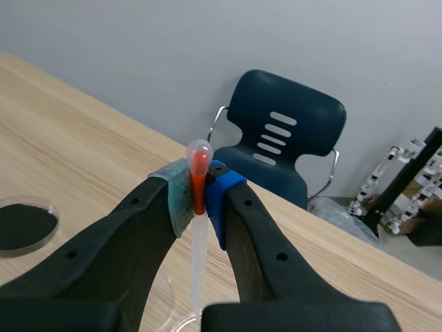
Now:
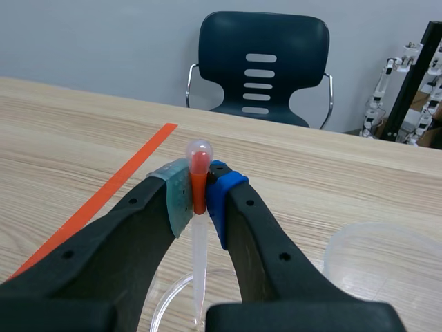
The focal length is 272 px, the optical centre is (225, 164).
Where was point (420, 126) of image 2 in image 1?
[406, 213]
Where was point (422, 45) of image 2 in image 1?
[425, 144]
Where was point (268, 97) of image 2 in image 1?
[279, 152]
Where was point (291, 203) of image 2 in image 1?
hidden
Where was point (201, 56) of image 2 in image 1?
[233, 101]
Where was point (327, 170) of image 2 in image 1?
[310, 252]
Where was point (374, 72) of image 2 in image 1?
[377, 154]
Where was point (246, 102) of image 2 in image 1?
[259, 150]
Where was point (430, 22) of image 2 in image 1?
[436, 128]
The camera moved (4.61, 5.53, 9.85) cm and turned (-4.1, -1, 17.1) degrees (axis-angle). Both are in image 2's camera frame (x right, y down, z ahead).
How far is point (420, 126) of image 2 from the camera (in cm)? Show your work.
Same point in image 1: (406, 213)
Lens distortion: small
Corrected for the turn = (406, 213) rotated by (4.1, 1, -17.1) degrees = (416, 138)
Disparity in y = 138 − 126 = 12 px
Pixels from centre = 138 − 164 = -26 px
Depth = (focal length × move down − pixels from centre × move ahead) ÷ disparity = (272 × 5.53 − (-26) × 9.85) ÷ 12 = (1504.16 − (-256.1)) ÷ 12 = 1760.26 ÷ 12 = 146.7 cm
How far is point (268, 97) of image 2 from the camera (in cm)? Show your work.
Same point in image 1: (279, 152)
Lens distortion: small
Corrected for the turn = (279, 152) rotated by (4.1, 1, -17.1) degrees = (275, 116)
Disparity in y = 116 − 97 = 19 px
Pixels from centre = 116 − 164 = -48 px
Depth = (focal length × move down − pixels from centre × move ahead) ÷ disparity = (272 × 5.53 − (-48) × 9.85) ÷ 19 = (1504.16 − (-472.8)) ÷ 19 = 1976.96 ÷ 19 = 104.1 cm
